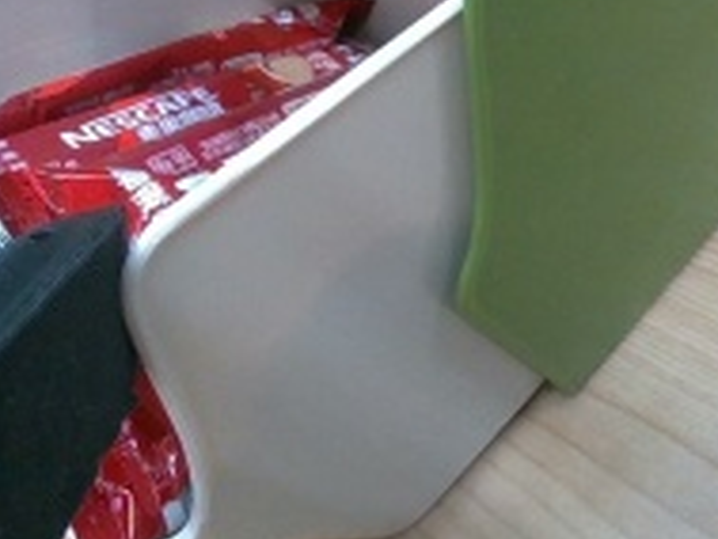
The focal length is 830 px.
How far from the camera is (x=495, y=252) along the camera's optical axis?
0.139 meters

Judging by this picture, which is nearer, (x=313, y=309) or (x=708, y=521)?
(x=313, y=309)

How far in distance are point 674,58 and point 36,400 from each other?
0.133 metres

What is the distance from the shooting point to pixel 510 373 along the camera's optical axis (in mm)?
180

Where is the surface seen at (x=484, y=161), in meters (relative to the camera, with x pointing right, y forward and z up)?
(0.019, 0.121, 0.016)

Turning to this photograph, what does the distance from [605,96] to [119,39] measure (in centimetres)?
13.1

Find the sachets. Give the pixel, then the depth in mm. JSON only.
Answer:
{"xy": [131, 138], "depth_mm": 186}

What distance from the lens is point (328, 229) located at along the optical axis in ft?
0.327

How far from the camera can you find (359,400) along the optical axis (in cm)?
13.6

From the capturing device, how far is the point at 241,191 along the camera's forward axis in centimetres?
8.9

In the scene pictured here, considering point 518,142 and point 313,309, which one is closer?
point 313,309

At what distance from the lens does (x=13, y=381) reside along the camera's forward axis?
68 millimetres

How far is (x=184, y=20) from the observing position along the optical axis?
22.3 cm

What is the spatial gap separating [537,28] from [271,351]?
6.1 cm

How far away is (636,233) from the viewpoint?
18.0 cm

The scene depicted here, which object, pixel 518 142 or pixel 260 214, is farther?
pixel 518 142

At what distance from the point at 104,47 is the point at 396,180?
13.8 centimetres

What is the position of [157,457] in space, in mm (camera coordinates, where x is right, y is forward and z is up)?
(-30, 124, -28)
